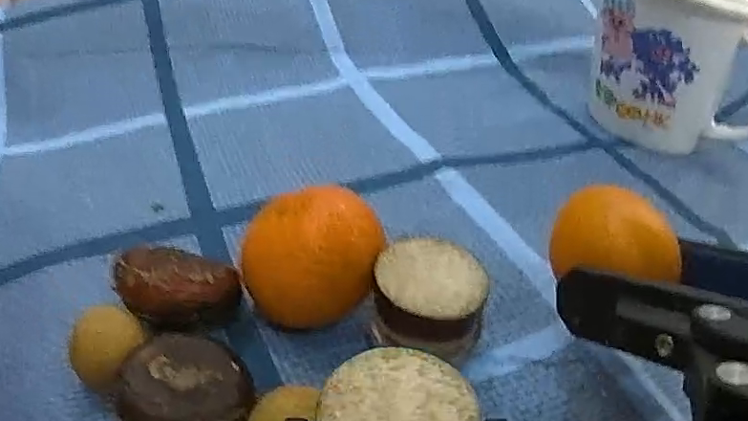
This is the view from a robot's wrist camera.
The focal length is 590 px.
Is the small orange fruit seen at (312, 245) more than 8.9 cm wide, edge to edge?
Nope
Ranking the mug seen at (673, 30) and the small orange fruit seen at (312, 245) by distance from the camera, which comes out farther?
The mug
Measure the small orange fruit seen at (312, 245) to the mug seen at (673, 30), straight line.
21.6 cm
